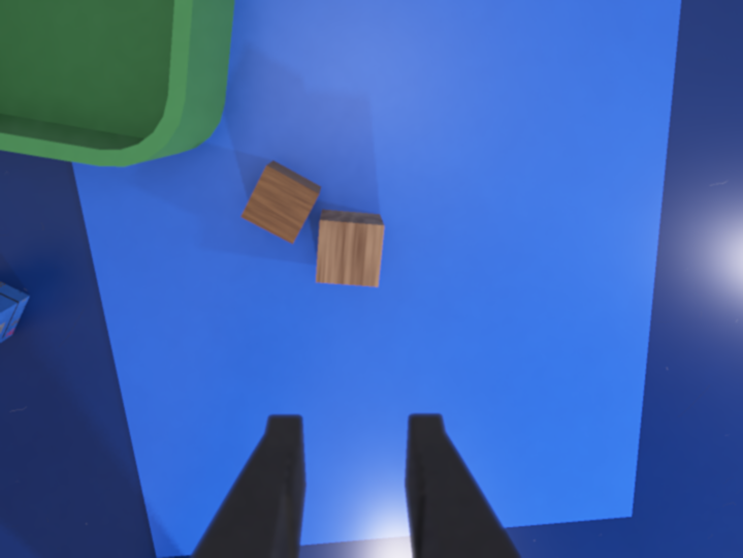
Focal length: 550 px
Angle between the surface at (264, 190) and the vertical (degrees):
90°
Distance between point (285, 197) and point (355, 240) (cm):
4 centimetres
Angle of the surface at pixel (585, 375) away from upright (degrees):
90°
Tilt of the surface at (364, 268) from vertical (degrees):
90°
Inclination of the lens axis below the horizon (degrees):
73°
